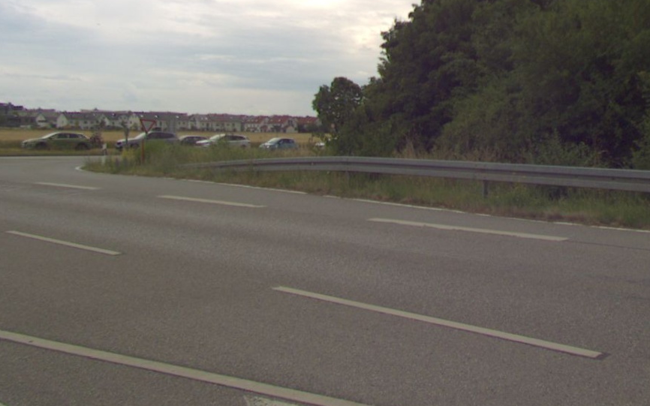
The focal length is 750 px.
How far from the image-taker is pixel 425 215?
12.1 meters

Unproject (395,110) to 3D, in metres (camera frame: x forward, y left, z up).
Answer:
(30.07, -2.90, 3.63)

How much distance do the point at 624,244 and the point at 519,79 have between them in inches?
483

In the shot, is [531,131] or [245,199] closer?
[245,199]

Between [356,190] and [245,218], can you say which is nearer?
[245,218]

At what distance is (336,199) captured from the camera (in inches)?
597

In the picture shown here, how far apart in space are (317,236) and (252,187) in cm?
843

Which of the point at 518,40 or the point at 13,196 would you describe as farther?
the point at 518,40

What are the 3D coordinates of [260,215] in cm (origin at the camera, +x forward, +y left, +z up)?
(1254, 101, -17)

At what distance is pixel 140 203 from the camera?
49.1 feet

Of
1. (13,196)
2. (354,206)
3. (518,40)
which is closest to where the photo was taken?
(354,206)

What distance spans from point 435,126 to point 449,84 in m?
1.92

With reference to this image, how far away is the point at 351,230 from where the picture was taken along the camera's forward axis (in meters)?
10.6

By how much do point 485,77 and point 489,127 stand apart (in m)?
3.88

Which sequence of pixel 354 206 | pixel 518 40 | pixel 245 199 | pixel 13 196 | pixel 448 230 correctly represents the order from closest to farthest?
1. pixel 448 230
2. pixel 354 206
3. pixel 245 199
4. pixel 13 196
5. pixel 518 40

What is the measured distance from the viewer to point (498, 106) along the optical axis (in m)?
18.5

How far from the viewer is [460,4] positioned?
1200 inches

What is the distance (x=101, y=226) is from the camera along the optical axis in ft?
38.8

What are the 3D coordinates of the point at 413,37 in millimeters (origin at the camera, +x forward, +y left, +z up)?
(30351, -3703, 6676)

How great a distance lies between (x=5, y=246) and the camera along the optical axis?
390 inches

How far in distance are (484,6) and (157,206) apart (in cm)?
2202

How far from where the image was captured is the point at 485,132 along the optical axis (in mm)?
18898

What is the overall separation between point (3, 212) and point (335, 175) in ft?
21.3
